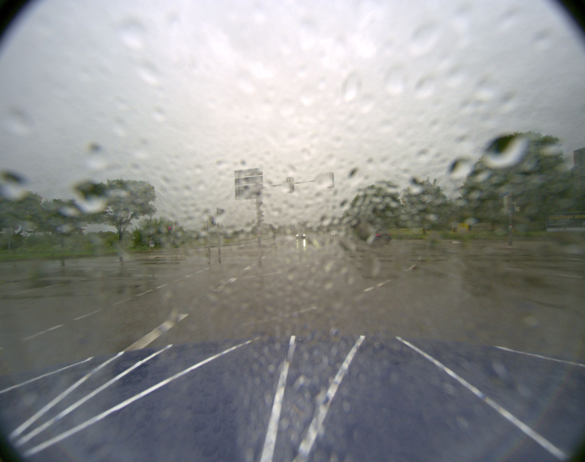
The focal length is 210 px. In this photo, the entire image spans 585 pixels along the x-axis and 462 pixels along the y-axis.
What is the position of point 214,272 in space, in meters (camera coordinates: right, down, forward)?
(-3.37, 1.67, 8.72)

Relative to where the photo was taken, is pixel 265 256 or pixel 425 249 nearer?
pixel 265 256

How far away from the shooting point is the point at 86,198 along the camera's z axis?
80.3 ft

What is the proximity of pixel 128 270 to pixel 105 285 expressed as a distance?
3.65 meters

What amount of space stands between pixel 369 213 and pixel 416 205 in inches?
403

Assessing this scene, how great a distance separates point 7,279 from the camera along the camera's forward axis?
917cm

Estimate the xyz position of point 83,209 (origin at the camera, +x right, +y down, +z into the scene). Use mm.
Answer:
(-29152, -3302, 28491)

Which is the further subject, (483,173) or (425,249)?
(425,249)

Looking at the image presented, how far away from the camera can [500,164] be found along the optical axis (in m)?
23.7

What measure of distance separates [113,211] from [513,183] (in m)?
50.6

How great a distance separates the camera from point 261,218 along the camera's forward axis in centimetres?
1687

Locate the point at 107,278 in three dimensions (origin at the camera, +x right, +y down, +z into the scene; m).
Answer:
(-7.79, 1.89, 8.58)

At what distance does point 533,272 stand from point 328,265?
23.0ft

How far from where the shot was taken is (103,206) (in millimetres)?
25615

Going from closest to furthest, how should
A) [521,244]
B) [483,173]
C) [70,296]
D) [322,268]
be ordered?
1. [70,296]
2. [322,268]
3. [521,244]
4. [483,173]

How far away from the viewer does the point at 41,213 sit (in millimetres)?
26827

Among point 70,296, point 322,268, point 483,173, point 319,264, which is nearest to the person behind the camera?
point 70,296

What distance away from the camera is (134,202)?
26808 mm

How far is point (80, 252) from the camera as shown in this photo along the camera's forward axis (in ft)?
73.1

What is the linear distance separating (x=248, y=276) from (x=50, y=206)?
114 ft

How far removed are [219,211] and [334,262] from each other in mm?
9388

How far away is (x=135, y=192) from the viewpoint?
1003 inches

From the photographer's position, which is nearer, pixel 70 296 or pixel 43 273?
pixel 70 296
